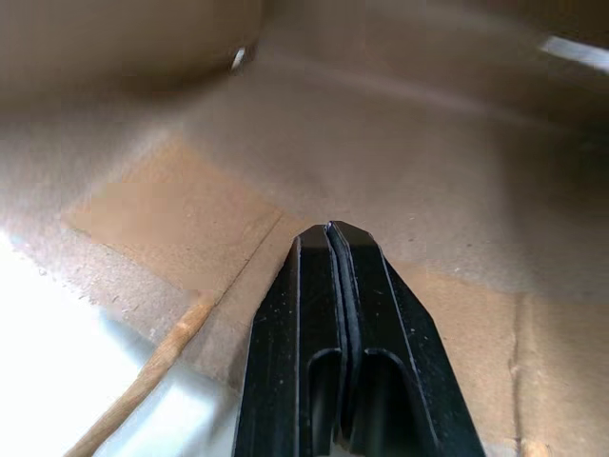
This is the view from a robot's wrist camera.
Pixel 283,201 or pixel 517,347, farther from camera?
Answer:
pixel 283,201
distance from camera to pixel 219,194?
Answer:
0.11 m
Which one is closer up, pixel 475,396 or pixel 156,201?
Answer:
pixel 475,396
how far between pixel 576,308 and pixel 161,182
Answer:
0.12 m
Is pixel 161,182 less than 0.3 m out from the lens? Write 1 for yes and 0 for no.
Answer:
1
